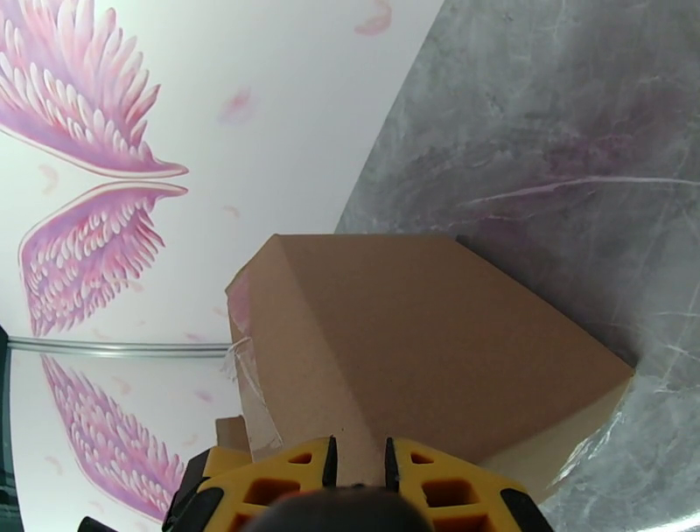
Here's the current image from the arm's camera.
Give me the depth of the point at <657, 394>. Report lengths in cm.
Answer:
The point at <657, 394> is at a depth of 15.0 cm.
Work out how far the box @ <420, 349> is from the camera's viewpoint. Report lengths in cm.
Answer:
Along the camera's viewing axis, the box @ <420, 349> is 16.5 cm out.
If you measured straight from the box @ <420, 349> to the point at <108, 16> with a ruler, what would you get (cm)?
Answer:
The distance from the box @ <420, 349> to the point at <108, 16> is 45.5 cm.
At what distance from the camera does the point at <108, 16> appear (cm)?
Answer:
The point at <108, 16> is at a depth of 25.3 cm.
